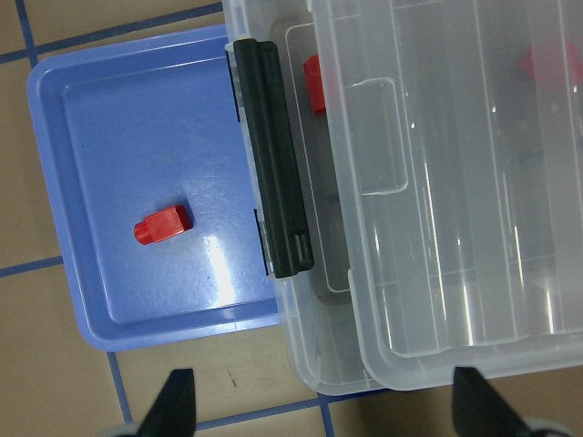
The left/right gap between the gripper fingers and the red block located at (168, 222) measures 15.2 centimeters left.
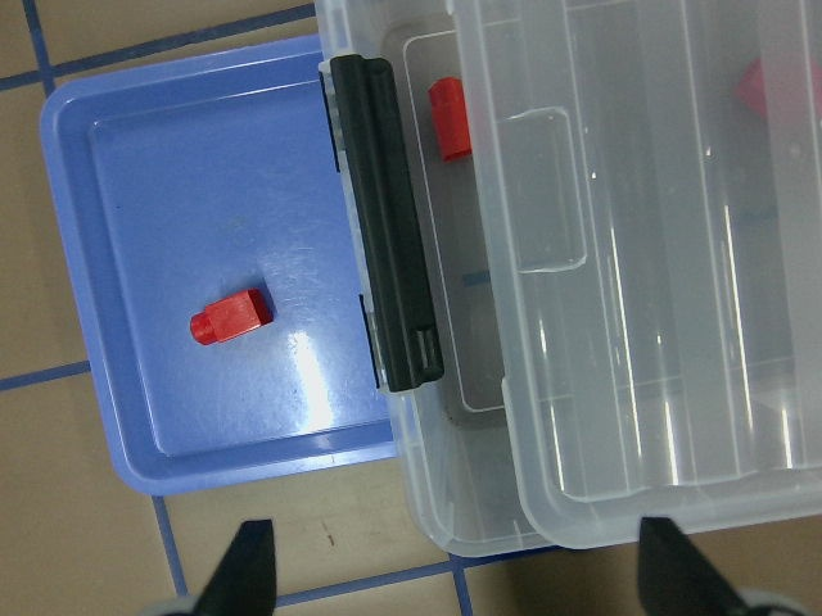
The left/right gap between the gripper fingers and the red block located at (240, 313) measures 15.0 centimeters left.
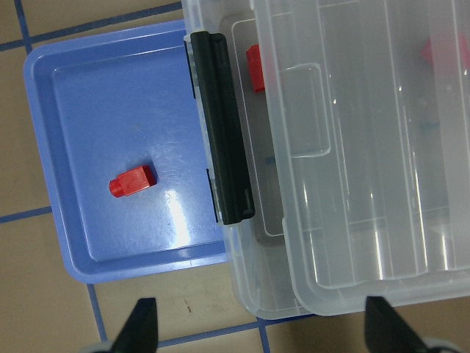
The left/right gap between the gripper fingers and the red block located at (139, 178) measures 14.7 centimeters left.
